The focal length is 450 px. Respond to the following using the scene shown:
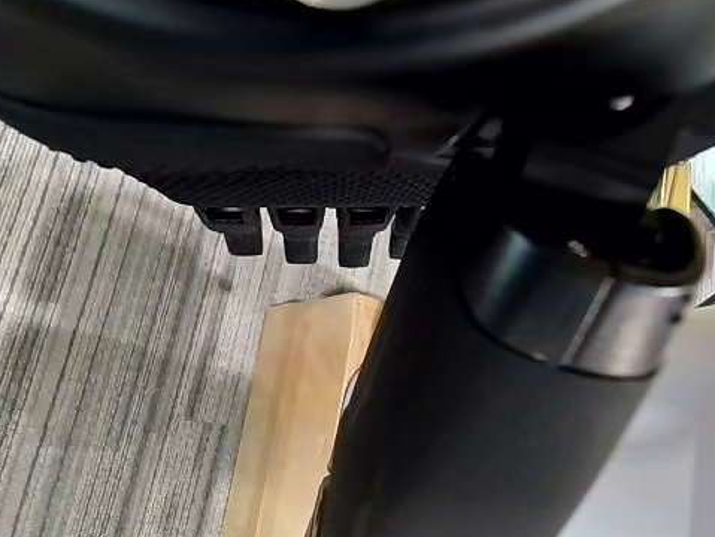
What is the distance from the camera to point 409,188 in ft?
0.278

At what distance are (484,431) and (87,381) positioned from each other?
0.491m

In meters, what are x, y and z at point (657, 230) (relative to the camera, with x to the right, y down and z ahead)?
(0.040, -0.005, 0.063)

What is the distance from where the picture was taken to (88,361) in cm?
44.8

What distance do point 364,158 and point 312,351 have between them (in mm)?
430

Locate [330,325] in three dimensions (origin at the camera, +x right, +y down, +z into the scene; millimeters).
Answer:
(-28, 61, 470)

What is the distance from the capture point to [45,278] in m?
0.441

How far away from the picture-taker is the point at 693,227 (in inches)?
2.60

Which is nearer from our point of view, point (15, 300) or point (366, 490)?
point (366, 490)

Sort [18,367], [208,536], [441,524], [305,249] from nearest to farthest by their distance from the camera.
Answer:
[441,524], [305,249], [18,367], [208,536]

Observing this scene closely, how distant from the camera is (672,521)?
0.187m

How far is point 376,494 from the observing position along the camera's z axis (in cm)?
7.5

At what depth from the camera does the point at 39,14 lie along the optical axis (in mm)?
46

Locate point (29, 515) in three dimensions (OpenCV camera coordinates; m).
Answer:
(-0.316, 0.238, 0.404)

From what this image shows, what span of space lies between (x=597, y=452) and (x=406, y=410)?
0.092ft

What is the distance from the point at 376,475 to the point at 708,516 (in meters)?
0.180

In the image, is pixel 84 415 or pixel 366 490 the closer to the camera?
pixel 366 490

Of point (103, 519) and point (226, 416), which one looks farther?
point (226, 416)

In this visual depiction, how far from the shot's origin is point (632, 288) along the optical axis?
0.181 feet

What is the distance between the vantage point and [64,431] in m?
0.428

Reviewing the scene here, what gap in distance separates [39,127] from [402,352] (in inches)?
2.36

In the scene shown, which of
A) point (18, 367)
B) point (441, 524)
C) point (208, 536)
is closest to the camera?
point (441, 524)
